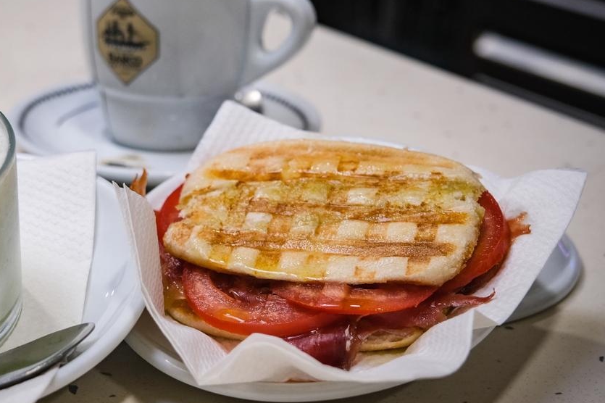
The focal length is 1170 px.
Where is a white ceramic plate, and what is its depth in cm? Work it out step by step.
Position in the image: (334, 390)
Edges: (149, 362), (574, 285)
Size in pixels = √((574 - 149)² + (362 - 285)²) = 432 px
Actual size ≈ 15.9 cm
Distance from the camera = focal length × actual size / size in pixels = 1170 × 15.9 / 432 = 43.1 cm
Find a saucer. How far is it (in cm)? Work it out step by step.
Position in the image: (117, 161)
Edges: (14, 133), (319, 125)
Size in pixels = √((319 - 14)² + (133 - 125)²) = 305 px
Actual size ≈ 17.2 cm
Distance from the camera = focal length × actual size / size in pixels = 1170 × 17.2 / 305 = 66.0 cm
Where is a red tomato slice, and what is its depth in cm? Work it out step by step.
Position in the image: (353, 297)
Edges: (273, 291), (427, 297)
Size in pixels = √((427 - 273)² + (297 - 291)²) = 154 px
Actual size ≈ 5.6 cm
Distance from the camera = focal length × actual size / size in pixels = 1170 × 5.6 / 154 = 42.5 cm
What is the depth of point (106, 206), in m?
0.511
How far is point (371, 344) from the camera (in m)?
0.422
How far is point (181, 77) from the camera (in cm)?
62.1
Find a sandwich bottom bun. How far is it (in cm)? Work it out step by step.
Position in the image: (367, 343)
Edges: (164, 310), (413, 341)
Size in pixels = √((413 - 164)² + (341 - 310)²) = 251 px
Actual size ≈ 9.1 cm
Distance from the camera = focal length × actual size / size in pixels = 1170 × 9.1 / 251 = 42.4 cm
